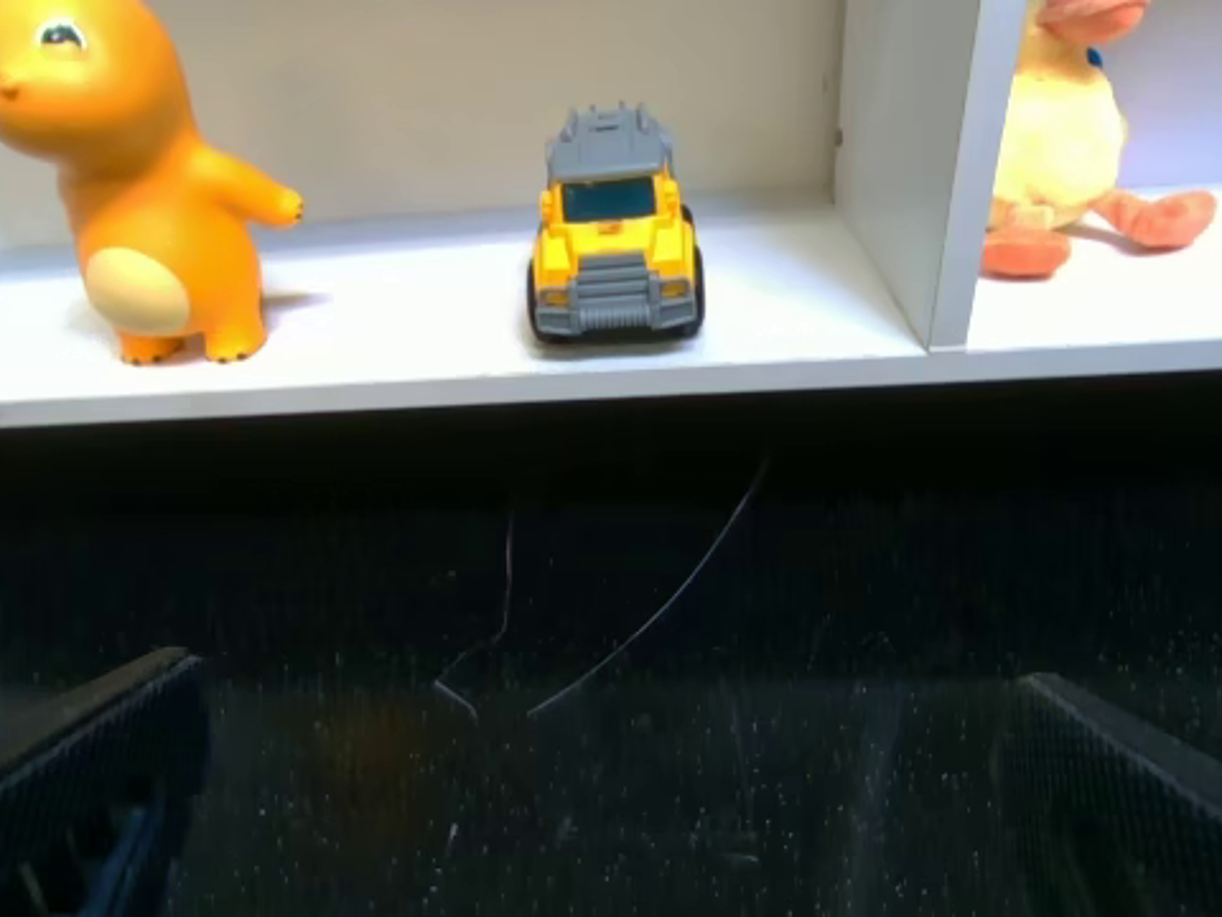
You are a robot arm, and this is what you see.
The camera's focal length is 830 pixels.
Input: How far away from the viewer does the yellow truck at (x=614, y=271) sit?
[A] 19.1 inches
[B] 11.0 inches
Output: B
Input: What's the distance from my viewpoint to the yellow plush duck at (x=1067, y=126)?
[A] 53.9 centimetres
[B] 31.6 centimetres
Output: B
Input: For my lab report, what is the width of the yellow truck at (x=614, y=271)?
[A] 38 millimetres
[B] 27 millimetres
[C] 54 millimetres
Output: C
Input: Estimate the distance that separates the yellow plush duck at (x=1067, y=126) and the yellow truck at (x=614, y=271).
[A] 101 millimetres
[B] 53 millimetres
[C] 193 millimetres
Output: C
